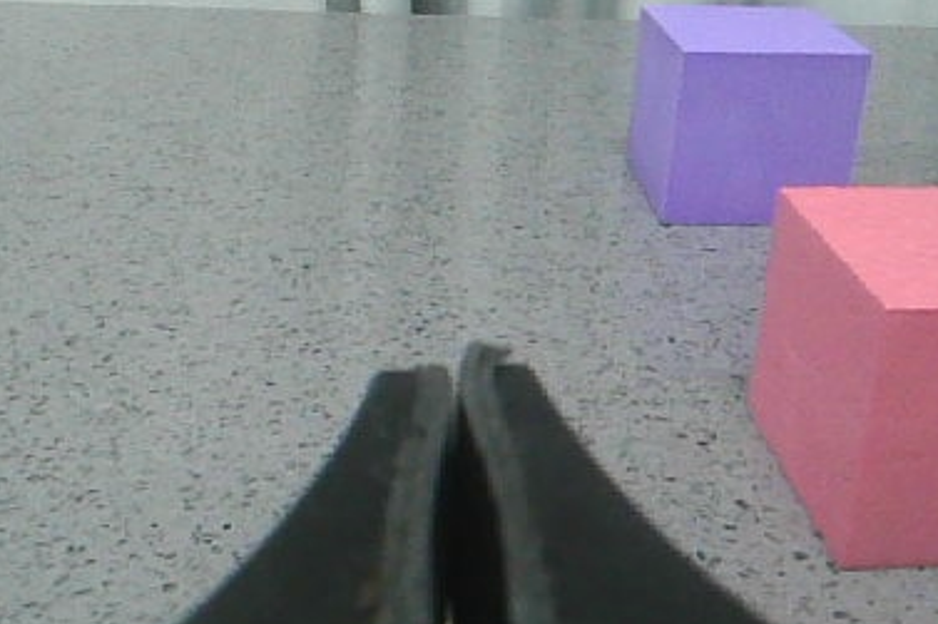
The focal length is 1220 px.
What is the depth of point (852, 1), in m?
0.672
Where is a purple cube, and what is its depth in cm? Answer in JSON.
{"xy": [750, 93], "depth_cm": 38.6}
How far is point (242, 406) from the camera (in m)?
0.291
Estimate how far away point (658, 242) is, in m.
0.388
